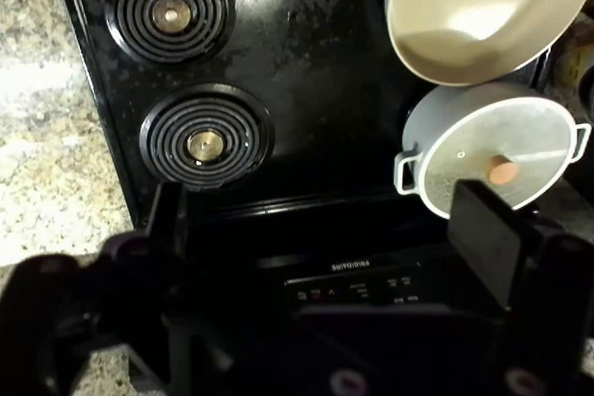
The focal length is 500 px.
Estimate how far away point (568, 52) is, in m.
0.882
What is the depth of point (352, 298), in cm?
83.7
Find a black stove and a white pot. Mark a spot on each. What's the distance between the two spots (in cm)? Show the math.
Black stove: pixel (257, 92), depth ≈ 83.3 cm
White pot: pixel (486, 121), depth ≈ 81.6 cm
Offset in the image plane ≈ 37.8 cm
Depth offset = 83.3 - 81.6 = 1.7 cm
Total distance = √(offset in the image plane² + depth offset²) = √(37.8² + 1.7²) = 37.8 cm
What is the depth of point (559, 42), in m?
0.900
